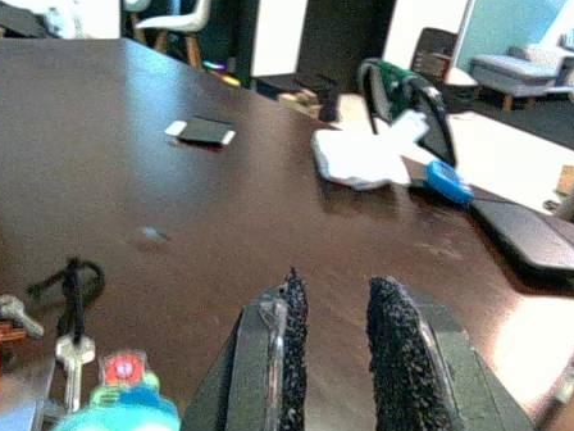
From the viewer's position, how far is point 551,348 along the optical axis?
1.255ft

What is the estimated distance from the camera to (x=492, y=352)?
365 millimetres

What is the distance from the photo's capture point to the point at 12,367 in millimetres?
270

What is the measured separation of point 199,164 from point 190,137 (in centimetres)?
7.8

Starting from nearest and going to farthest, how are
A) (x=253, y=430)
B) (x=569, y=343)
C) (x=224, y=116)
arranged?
(x=253, y=430) → (x=569, y=343) → (x=224, y=116)

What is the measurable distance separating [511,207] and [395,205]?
0.132m

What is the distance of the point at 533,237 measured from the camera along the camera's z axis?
50.7cm

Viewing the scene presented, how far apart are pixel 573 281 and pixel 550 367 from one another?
143 millimetres

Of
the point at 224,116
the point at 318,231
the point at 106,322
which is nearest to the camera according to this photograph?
the point at 106,322

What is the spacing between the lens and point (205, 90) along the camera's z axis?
0.895 metres

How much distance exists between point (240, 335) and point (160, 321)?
261mm

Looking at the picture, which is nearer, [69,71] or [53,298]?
[53,298]

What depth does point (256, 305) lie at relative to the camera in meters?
0.091

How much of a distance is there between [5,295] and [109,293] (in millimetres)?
63

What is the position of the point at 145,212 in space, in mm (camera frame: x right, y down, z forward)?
(-128, -3, 469)

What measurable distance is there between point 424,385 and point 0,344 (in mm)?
279

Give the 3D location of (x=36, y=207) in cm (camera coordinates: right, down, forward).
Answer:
(-21.6, -0.7, 44.8)

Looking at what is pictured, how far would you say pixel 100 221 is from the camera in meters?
0.443

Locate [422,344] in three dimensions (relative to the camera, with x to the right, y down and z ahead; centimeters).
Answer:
(2.2, 2.1, 8.2)

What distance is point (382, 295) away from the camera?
102 mm

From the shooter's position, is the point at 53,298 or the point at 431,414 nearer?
the point at 431,414

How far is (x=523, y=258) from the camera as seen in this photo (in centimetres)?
46.8

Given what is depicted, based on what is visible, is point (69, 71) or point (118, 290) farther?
point (69, 71)
